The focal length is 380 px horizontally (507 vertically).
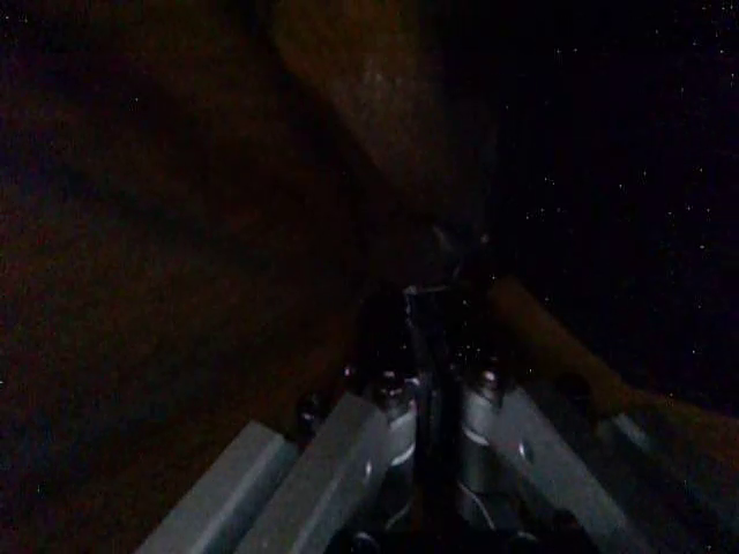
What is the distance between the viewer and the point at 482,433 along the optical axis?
90mm

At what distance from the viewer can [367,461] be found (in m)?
0.077

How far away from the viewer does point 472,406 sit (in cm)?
8.8

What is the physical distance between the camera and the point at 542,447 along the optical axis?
2.92 inches

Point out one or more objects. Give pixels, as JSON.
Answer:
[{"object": "bag", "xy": [382, 104]}]

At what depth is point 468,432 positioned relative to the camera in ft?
0.297

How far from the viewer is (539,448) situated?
0.075 metres

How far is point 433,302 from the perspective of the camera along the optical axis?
0.119 meters

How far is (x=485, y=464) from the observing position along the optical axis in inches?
3.57
